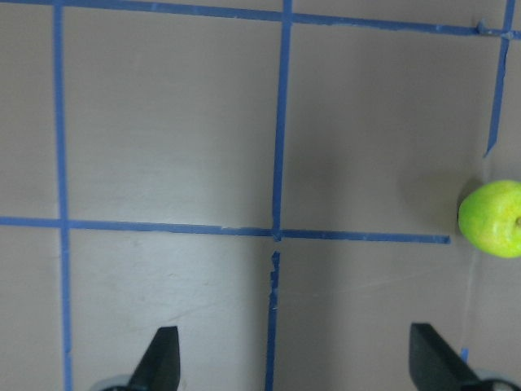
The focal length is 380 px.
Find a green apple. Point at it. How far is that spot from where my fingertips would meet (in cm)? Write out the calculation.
Where the fingertips would meet: pixel (292, 332), depth ≈ 16.0 cm
Green apple: pixel (489, 215), depth ≈ 38.6 cm
Forward = object depth - fingertip depth = 38.6 - 16.0 = 22.6 cm
Right of the fingertips ≈ 22.0 cm
Down from the fingertips ≈ -3.9 cm
Straight-line distance = √(forward² + right² + down²) = √(22.6² + 22.0² + (-3.9)²) = 31.8 cm
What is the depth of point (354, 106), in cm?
41.8
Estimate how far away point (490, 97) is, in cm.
42.3
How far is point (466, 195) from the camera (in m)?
0.439
